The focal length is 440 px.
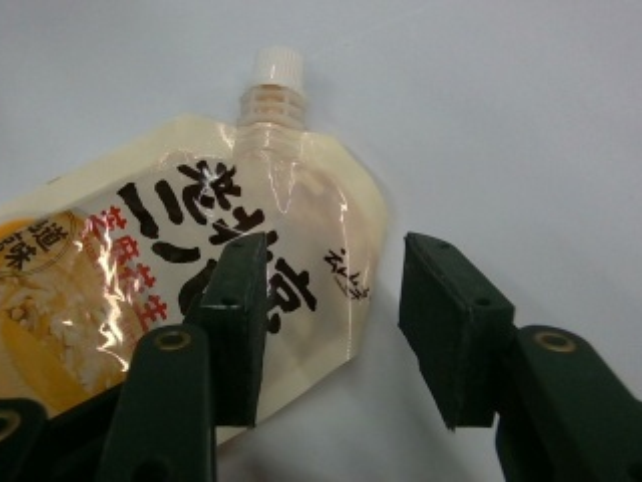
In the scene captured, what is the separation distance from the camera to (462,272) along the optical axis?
80 mm

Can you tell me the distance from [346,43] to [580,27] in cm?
9.1

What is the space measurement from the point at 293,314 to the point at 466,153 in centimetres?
7.9

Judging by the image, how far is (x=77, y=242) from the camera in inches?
4.37

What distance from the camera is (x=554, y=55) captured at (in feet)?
0.55

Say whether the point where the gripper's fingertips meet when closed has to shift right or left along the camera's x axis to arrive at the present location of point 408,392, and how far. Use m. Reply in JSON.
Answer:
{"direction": "right", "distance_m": 0.020}

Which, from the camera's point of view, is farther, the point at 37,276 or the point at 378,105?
the point at 378,105

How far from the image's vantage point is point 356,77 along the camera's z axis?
0.16m

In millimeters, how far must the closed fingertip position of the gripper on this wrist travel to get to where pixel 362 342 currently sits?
22

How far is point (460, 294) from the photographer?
73 millimetres

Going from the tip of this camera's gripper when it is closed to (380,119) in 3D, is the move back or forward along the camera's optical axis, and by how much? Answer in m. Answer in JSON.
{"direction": "forward", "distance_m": 0.039}

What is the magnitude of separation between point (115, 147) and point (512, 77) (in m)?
0.14

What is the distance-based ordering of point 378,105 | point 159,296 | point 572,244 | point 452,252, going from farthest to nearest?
point 378,105
point 572,244
point 159,296
point 452,252

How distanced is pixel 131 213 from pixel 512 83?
138 mm

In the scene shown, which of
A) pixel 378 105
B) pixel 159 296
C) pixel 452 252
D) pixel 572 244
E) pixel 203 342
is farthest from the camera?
pixel 378 105

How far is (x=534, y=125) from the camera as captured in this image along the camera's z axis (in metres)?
0.15

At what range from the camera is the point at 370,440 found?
0.11m

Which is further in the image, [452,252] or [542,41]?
[542,41]

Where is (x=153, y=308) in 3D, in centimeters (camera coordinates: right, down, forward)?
(-4.3, 1.7, 10.8)

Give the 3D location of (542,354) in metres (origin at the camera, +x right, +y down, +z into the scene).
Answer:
(0.033, 0.017, 0.066)

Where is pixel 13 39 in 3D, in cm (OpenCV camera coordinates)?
(-12.1, -8.0, 16.4)

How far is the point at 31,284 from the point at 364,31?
0.14 m

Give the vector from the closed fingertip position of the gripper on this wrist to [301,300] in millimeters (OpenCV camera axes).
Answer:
(-8, 7, 4)

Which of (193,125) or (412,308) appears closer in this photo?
(412,308)

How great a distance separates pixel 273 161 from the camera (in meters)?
0.13

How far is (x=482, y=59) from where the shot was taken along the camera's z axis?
0.540ft
